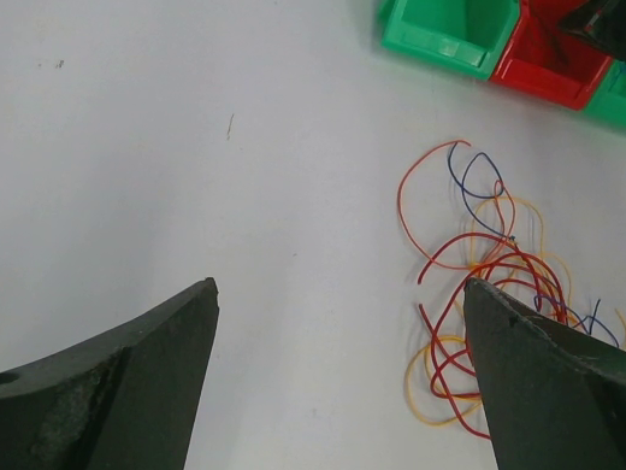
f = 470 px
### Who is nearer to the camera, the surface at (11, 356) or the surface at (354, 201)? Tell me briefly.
The surface at (11, 356), it seems.

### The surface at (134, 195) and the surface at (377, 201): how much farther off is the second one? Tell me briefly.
About 5.7 centimetres further away.

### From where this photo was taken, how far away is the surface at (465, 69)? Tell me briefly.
About 46.8 centimetres.

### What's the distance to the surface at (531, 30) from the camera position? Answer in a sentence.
That's 54.8 centimetres.

